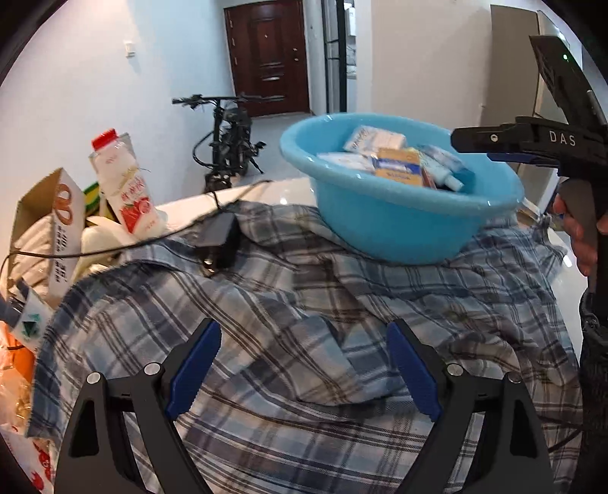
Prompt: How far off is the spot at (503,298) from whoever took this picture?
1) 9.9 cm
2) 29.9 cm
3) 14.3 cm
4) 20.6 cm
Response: 4

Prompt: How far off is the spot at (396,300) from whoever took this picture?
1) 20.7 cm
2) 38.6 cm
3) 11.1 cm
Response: 1

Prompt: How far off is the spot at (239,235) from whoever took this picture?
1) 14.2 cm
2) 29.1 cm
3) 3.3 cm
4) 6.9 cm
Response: 2

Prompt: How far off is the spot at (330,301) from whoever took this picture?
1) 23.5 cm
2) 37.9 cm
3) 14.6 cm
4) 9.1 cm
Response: 1

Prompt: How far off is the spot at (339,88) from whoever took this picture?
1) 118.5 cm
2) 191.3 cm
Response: 2

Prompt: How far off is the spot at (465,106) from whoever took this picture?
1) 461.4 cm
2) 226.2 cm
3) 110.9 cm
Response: 3

